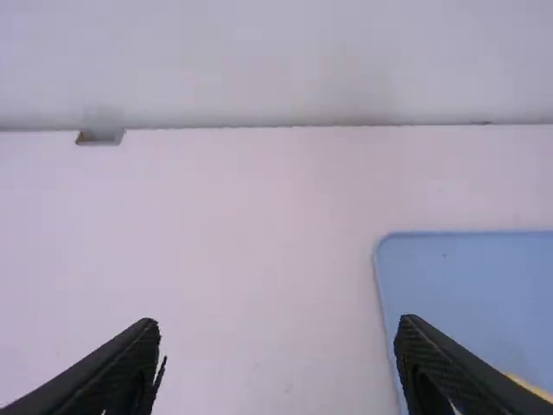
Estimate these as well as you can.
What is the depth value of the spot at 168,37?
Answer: ~41.3 centimetres
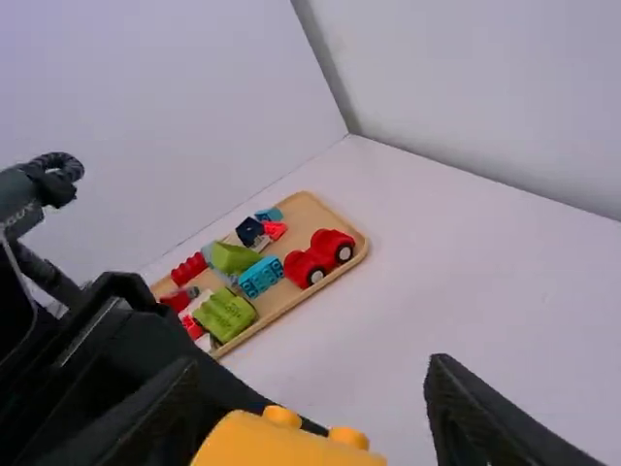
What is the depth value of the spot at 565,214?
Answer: ~40.1 centimetres
